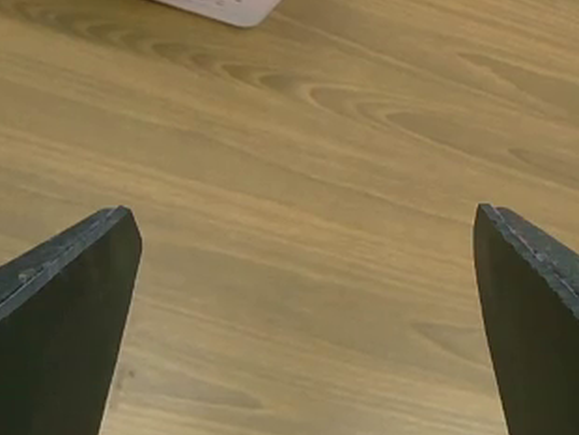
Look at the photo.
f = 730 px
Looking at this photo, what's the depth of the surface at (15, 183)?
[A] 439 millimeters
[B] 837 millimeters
A

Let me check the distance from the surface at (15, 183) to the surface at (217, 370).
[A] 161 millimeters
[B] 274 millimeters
A

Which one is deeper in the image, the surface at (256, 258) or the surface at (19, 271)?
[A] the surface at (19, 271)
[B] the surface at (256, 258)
B

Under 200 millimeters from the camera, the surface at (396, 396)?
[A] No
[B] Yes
A

